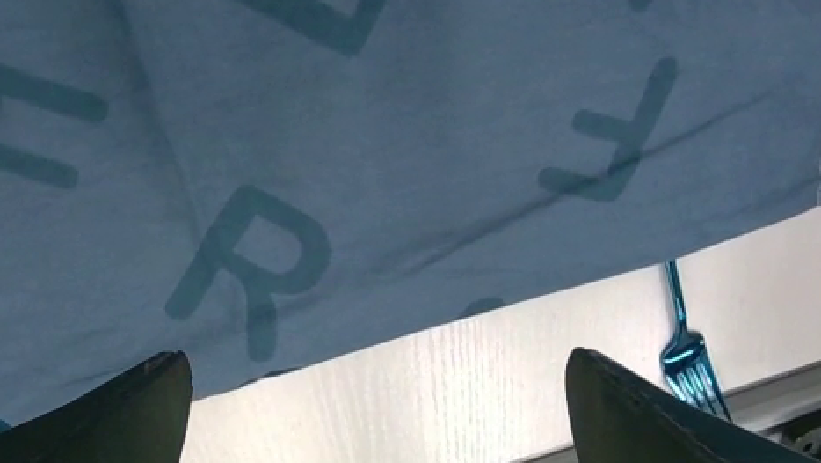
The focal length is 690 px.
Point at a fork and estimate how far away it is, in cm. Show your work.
Position in the image: (684, 360)
Edge pixels: (662, 354), (704, 340)
Size in the image = √((704 - 662)² + (354 - 340)²) = 44 px
True size ≈ 2.3 cm
Depth = focal length × true size / size in the image = 690 × 2.3 / 44 = 36.1 cm
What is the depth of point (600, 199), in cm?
27.0
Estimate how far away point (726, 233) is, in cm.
29.8
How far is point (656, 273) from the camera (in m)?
0.30
